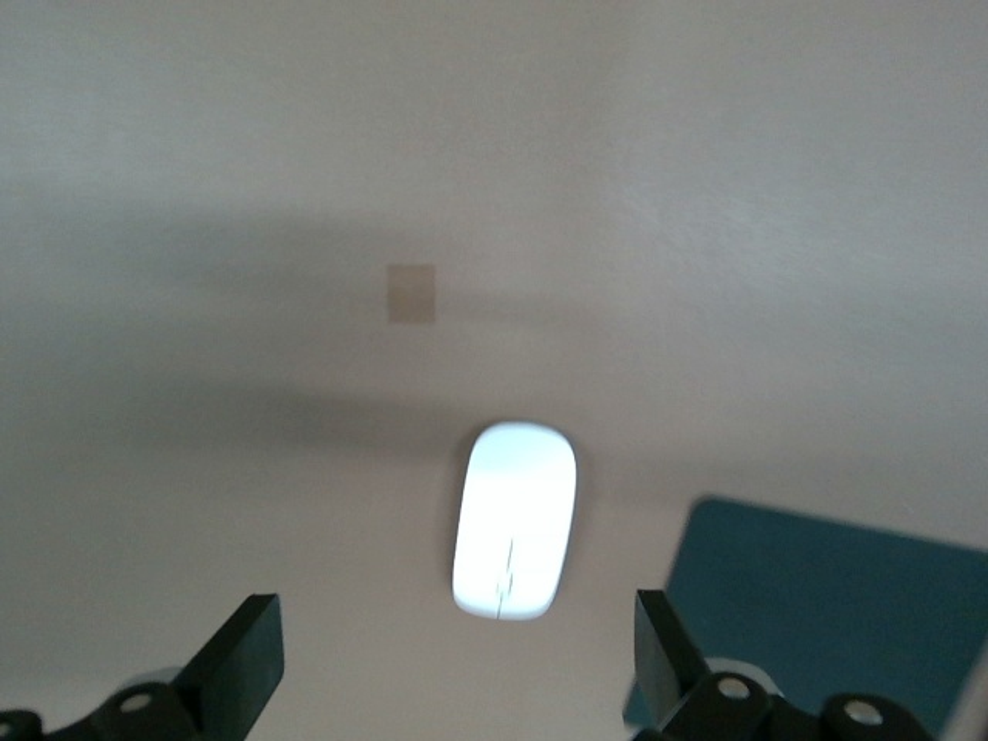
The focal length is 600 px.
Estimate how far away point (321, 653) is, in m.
0.35
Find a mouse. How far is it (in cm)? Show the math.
Location: (519, 482)
Edge pixels: (461, 512), (569, 528)
Span in the image = √((569 − 461)² + (528 − 512)²) = 109 px
True span ≈ 6.0 cm
Distance = focal length × true span ÷ span in the image = 600 × 6.0 ÷ 109 = 33.0 cm
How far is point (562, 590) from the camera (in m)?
0.35
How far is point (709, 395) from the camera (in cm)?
32.2
